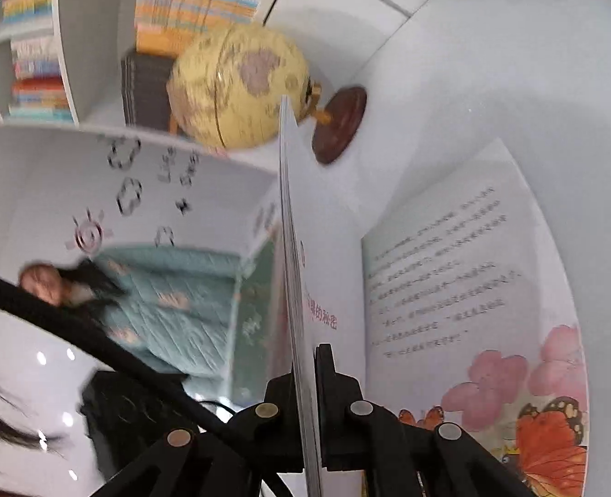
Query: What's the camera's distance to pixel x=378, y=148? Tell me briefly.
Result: Close to 27.0 centimeters.
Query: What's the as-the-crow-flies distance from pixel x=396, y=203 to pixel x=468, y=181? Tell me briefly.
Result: Estimated: 7.2 centimeters.
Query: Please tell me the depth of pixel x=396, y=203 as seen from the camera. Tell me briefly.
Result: Estimated at 21.9 centimeters.
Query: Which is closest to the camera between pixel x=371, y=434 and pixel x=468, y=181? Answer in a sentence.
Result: Pixel x=371, y=434 is the nearer one.
